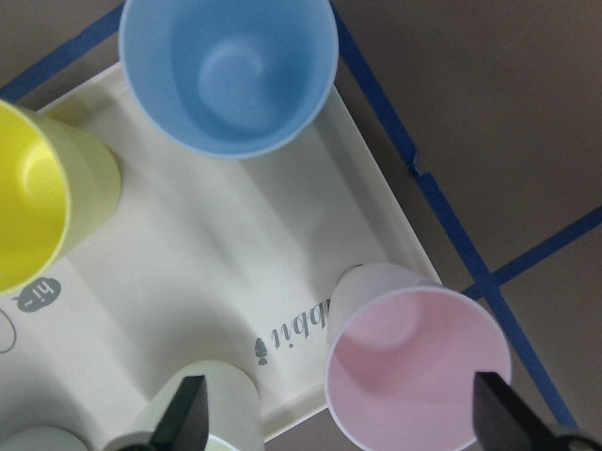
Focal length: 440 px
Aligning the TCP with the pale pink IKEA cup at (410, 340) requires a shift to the right.
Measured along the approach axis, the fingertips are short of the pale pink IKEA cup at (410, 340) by 10 cm.
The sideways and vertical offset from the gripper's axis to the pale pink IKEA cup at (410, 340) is 5 cm right and 2 cm down.
